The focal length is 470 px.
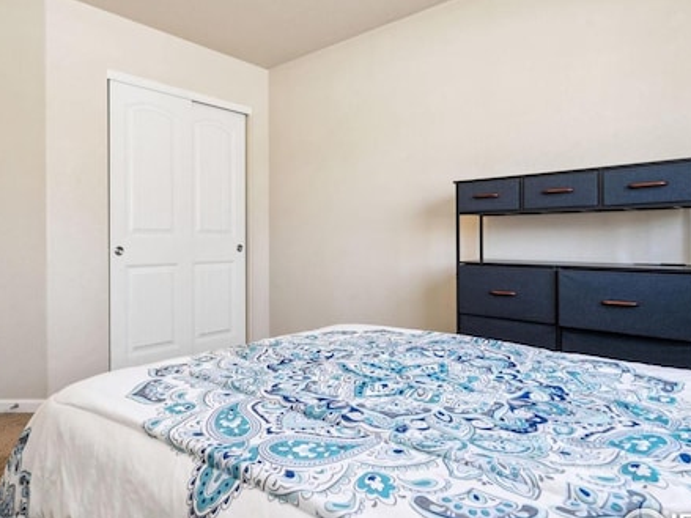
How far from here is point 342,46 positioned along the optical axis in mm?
3502

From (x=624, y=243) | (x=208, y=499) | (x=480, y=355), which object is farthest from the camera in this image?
(x=624, y=243)

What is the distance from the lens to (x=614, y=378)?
1.22 meters

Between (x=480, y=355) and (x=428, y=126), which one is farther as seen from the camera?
(x=428, y=126)

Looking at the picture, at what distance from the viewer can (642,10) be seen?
2.34 metres

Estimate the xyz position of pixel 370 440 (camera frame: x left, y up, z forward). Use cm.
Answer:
(-4, -31, 80)

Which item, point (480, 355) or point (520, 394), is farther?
point (480, 355)

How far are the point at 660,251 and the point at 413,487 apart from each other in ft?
7.21

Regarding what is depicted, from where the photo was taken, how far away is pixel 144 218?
10.4 feet

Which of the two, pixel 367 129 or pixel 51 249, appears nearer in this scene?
pixel 51 249

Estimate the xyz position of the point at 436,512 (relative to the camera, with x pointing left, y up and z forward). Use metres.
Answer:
(-0.11, -0.31, 0.59)

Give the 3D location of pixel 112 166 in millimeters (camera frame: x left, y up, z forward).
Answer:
(1557, 620, 2980)

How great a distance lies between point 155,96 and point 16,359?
1948 millimetres

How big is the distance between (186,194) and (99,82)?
94 centimetres

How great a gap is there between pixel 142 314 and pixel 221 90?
1859mm

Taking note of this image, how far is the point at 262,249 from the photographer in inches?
159

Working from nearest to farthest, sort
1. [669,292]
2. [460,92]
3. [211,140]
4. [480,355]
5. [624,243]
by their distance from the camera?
[480,355] < [669,292] < [624,243] < [460,92] < [211,140]

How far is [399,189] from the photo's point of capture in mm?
3222

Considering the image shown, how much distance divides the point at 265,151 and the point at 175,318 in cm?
162

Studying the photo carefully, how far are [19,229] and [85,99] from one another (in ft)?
2.98

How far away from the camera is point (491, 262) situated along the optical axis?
2605 mm

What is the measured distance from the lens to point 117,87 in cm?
299

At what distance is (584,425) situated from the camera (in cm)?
89
